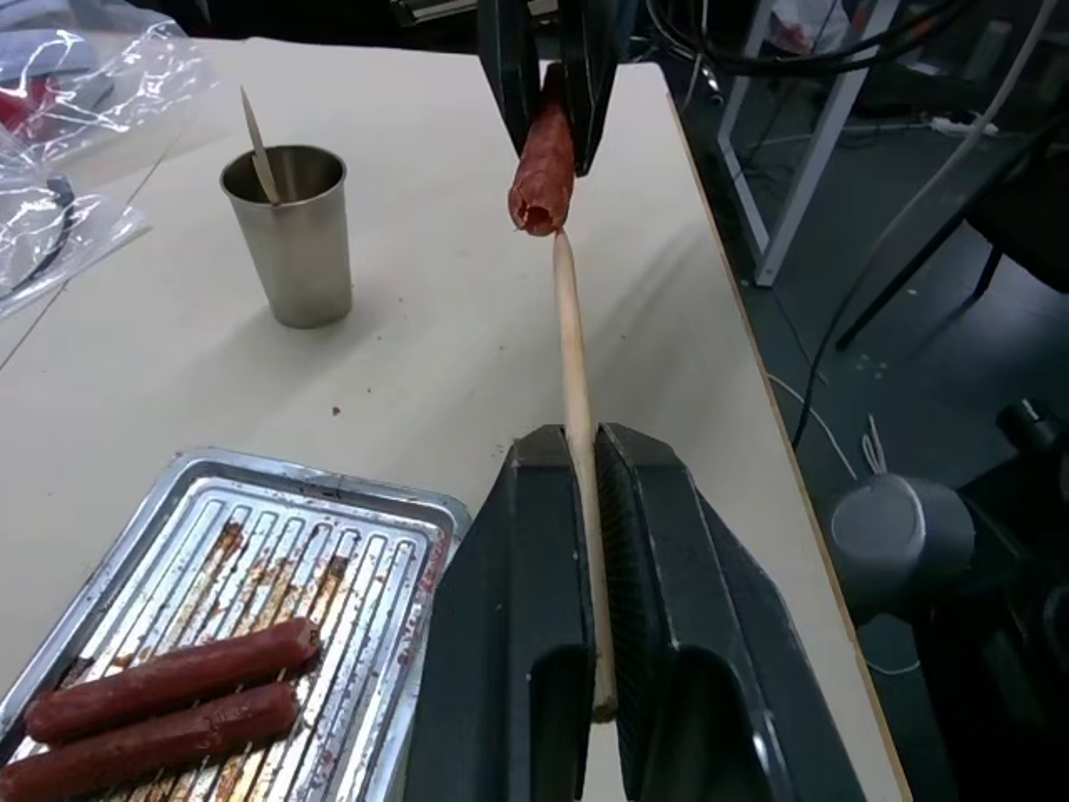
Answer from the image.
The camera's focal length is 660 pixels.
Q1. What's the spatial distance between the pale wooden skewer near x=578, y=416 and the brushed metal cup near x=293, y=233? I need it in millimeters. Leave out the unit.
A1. 286

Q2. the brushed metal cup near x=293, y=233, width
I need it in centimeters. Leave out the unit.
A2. 5.3

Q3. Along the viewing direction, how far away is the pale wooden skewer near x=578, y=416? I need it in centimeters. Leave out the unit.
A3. 10.0

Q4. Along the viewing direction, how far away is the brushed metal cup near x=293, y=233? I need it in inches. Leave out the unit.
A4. 13.3

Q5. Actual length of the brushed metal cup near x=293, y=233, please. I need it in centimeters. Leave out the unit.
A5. 9.9

